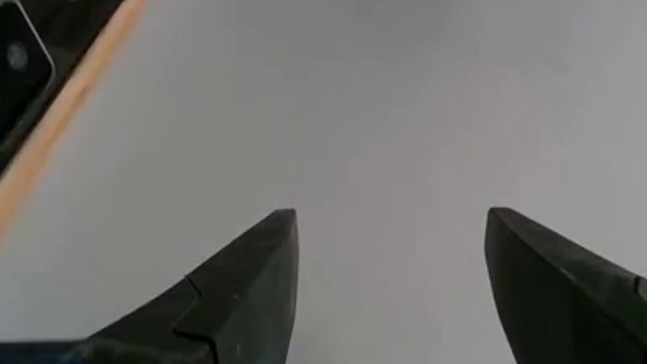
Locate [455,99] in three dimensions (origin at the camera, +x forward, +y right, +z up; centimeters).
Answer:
(24.1, 6.0, 3.8)

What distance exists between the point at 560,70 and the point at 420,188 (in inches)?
4.12

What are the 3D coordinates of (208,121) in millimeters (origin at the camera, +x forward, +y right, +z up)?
(224, -47, 26)

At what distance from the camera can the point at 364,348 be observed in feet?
0.597

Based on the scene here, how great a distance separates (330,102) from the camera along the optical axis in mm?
234

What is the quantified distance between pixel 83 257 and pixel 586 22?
26.5cm

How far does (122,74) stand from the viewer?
0.763 ft

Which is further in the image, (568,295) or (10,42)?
(10,42)

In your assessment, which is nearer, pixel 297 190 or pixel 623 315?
pixel 623 315

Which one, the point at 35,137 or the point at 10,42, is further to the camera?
the point at 35,137

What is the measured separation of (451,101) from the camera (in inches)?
9.46

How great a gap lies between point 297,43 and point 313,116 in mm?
44

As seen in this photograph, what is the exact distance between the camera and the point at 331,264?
0.643 feet

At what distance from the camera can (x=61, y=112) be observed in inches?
8.57

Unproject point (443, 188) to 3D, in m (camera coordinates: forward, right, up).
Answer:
(0.216, 0.049, -0.002)

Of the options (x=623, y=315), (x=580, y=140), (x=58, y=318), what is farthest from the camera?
(x=580, y=140)

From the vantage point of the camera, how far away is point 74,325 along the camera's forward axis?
0.585 ft

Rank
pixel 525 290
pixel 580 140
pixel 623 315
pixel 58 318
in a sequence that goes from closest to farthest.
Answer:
pixel 623 315
pixel 525 290
pixel 58 318
pixel 580 140

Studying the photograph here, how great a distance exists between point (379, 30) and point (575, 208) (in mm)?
122

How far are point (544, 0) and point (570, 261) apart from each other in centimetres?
24.6

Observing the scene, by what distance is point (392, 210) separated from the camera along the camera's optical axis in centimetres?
20.9

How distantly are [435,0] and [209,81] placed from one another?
127mm

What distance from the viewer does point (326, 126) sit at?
0.746 ft
